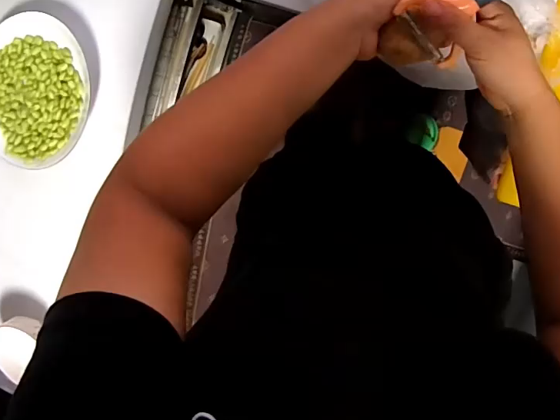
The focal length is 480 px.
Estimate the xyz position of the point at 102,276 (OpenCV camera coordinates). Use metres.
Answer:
(-0.112, 0.042, 0.283)

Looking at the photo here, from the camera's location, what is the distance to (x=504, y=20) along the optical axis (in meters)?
0.317

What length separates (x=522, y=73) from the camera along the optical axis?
30.9 centimetres

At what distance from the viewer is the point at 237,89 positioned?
0.329m

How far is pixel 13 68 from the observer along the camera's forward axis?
21.50 inches

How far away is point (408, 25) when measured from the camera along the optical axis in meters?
0.338

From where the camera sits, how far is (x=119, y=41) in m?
0.549

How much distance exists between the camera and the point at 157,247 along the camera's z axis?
0.308 metres

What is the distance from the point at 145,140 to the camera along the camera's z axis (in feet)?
1.123

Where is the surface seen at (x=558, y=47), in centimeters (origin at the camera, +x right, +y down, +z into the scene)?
(32.1, -18.9, 46.1)

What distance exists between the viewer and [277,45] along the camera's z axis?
33.0cm

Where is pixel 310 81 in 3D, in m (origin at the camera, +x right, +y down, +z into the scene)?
(0.021, -0.095, 0.344)
